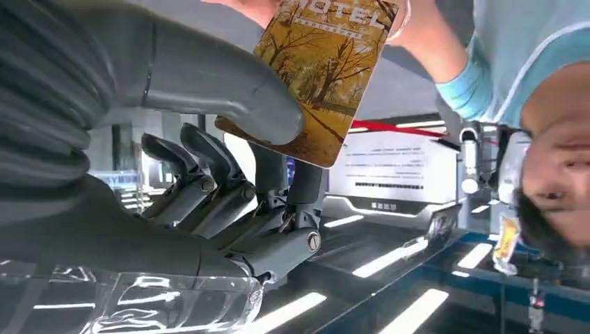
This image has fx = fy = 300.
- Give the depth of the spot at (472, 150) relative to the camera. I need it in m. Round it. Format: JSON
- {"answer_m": 1.7}
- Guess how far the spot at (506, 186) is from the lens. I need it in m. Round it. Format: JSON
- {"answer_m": 1.5}
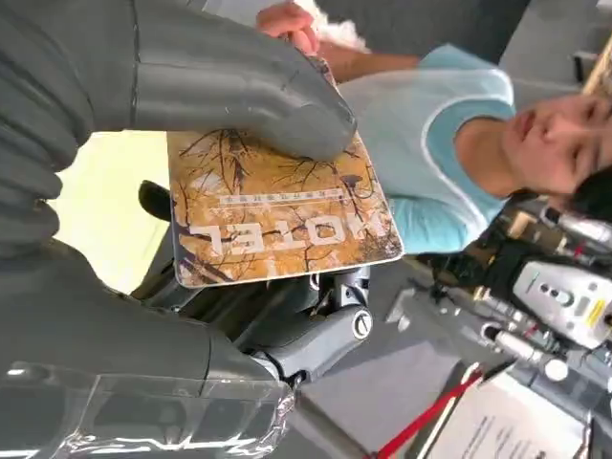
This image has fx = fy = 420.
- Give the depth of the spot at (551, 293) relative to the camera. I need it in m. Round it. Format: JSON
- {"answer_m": 1.6}
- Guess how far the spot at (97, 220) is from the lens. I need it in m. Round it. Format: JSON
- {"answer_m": 0.5}
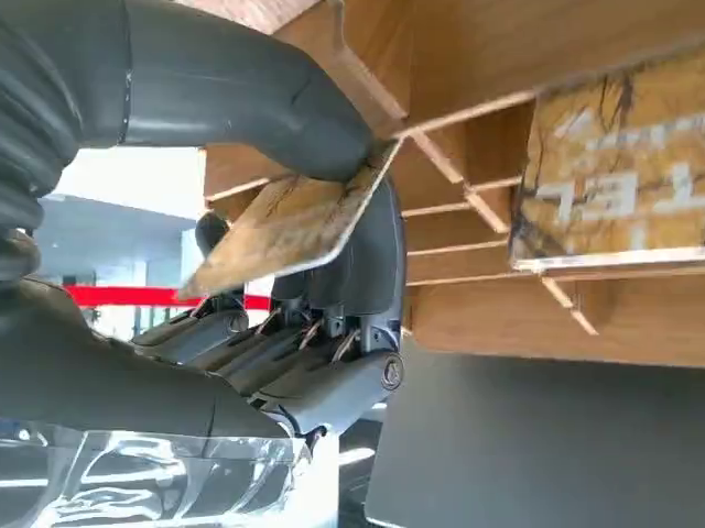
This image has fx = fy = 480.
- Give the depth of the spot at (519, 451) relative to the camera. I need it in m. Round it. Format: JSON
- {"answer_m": 0.2}
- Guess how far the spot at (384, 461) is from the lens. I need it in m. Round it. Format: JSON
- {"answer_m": 0.3}
